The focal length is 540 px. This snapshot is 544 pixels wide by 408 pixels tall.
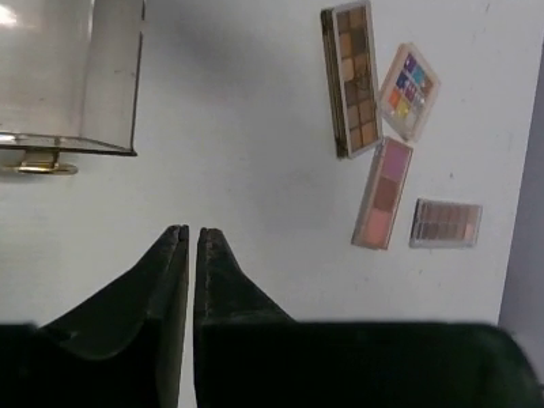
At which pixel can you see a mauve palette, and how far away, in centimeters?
(446,223), 63.3 centimeters

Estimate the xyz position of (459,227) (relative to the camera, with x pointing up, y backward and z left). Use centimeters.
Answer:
(-2.7, -65.4, -21.7)

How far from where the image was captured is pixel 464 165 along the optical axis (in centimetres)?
64.3

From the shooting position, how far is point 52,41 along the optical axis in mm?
286

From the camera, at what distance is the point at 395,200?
0.548 metres

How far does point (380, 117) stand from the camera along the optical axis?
506 mm

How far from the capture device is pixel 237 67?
1.257ft

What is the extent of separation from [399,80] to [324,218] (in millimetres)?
152

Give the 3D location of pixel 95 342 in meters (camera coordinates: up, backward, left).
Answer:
(-0.019, -0.070, 0.024)

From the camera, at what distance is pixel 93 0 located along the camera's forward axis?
298 mm

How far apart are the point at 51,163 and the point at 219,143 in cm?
14.7

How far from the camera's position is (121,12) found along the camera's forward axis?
27.3 centimetres

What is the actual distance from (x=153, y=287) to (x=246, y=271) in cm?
33.4

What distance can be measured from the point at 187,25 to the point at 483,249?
52.4cm

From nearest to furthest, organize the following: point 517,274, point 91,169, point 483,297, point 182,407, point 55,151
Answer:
point 182,407
point 55,151
point 91,169
point 483,297
point 517,274

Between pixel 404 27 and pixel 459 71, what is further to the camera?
pixel 459 71

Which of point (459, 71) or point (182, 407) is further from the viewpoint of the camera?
point (459, 71)

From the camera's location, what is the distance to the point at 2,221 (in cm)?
28.6
